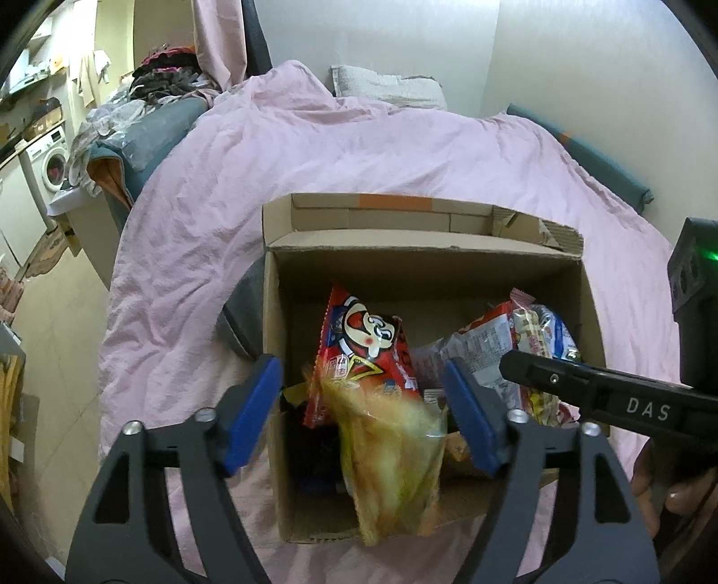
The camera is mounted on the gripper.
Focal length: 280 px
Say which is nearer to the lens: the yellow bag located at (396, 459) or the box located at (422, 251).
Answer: The yellow bag.
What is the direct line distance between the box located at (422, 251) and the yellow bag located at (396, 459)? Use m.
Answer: 0.128 m.
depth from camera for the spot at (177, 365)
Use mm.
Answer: 238 mm.
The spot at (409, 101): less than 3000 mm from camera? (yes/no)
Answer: Yes.
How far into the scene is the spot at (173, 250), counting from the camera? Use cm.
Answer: 29.9 cm.
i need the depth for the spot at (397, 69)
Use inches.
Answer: 46.1 in.
